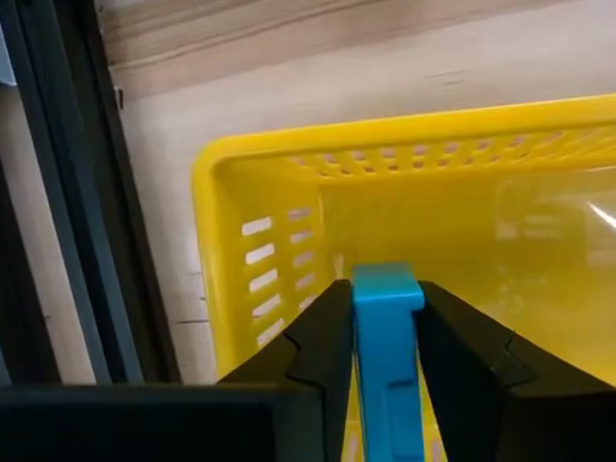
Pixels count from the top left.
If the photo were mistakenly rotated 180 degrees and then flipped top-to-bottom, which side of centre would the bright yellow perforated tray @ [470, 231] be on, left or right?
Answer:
Left
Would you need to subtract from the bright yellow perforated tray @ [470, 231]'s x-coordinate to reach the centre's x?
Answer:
Yes
